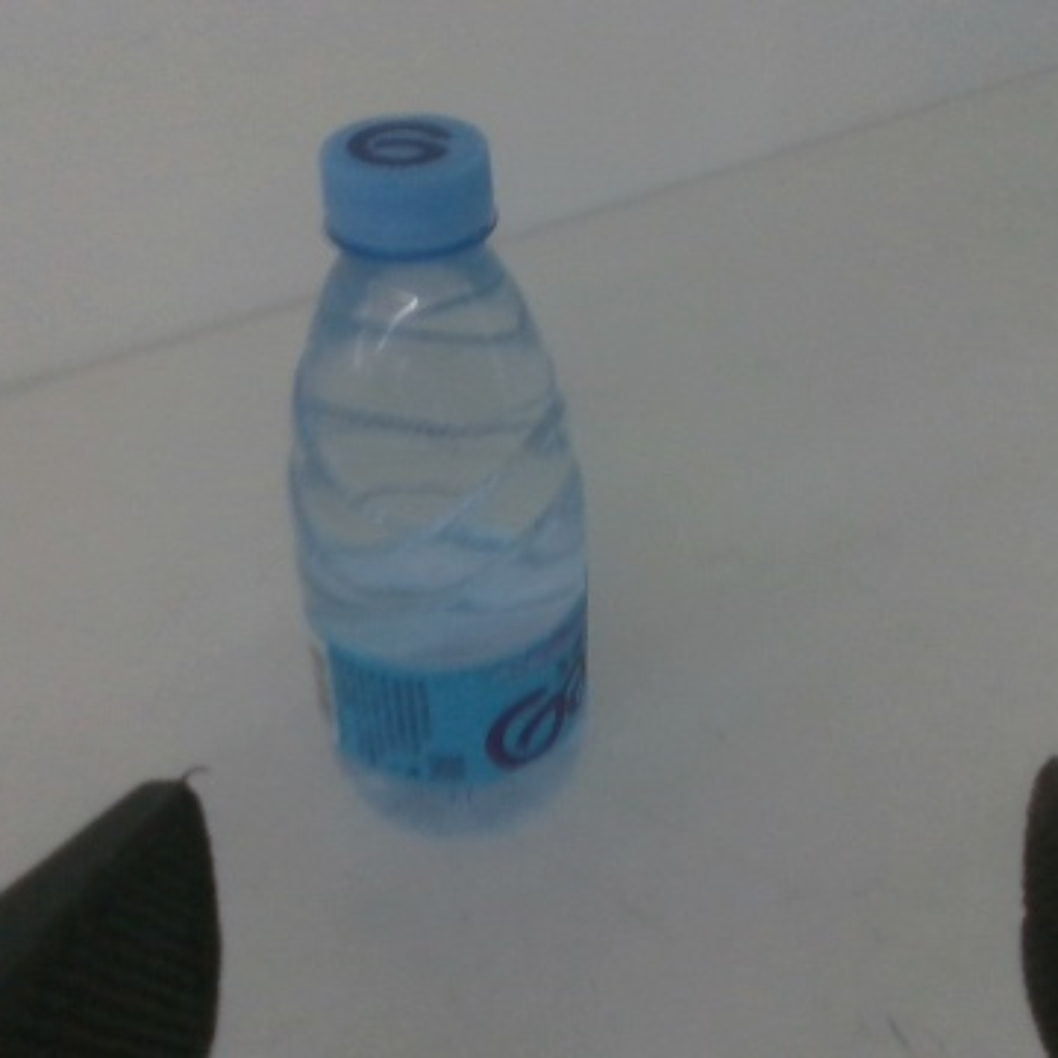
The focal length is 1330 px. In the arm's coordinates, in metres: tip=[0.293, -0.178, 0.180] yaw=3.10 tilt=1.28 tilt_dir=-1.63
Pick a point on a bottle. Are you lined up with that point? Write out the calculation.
Bottle: pixel (448, 559)
Spot straight below the gripper: below the image
Gap right in the image ~ -0.028 m
Gap up in the image ~ 0.142 m
Image right, in the arm's axes = (cos(yaw), sin(yaw)) = (cos(3.10), sin(3.10)) = (-0.999, 0.042)
Image up, in the arm's axes = (-sin(yaw), cos(yaw)) = (-0.042, -0.999)
Move = gap right * image right + gap up * image up = -0.028 * (-0.999, 0.042) + 0.142 * (-0.042, -0.999) = (0.022, -0.143) m
Target = tip + move = (0.293, -0.178) + (0.022, -0.143) = (0.315, -0.321) m
Length of the move = sqrt(0.022**2 + (-0.143)**2) = 0.145 m
Lined up (within 0.02 m)? 0.145 >= 0.02, so no
